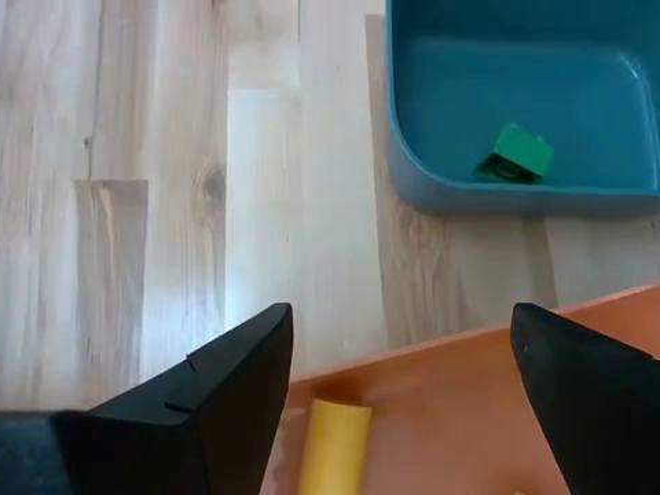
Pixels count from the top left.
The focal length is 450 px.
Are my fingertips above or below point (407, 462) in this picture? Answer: In the picture, the fingertips are above point (407, 462).
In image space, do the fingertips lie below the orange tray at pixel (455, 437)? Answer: No.
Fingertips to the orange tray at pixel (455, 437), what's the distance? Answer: The orange tray at pixel (455, 437) is 166 millimetres away.
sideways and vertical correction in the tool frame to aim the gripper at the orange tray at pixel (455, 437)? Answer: The sideways and vertical offset from the gripper's axis to the orange tray at pixel (455, 437) is 42 millimetres to the right and 126 millimetres down.
